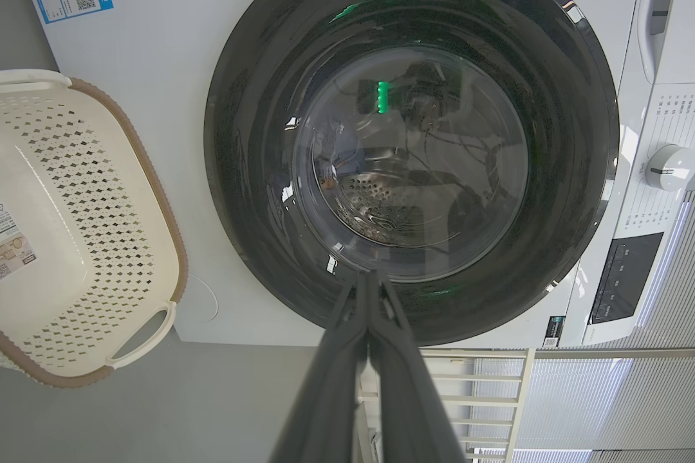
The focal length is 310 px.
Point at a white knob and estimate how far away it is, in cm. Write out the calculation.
Location: (670, 167)
Endpoints: (664, 189), (677, 145)
Apparent span = √((677 − 664)² + (189 − 145)²) = 46 px
Real span ≈ 4.8 cm
Depth = focal length × real span ÷ apparent span = 310 × 4.8 ÷ 46 = 32.3 cm
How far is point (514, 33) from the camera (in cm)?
28.6
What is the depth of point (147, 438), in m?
0.484
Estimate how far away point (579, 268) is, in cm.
39.7
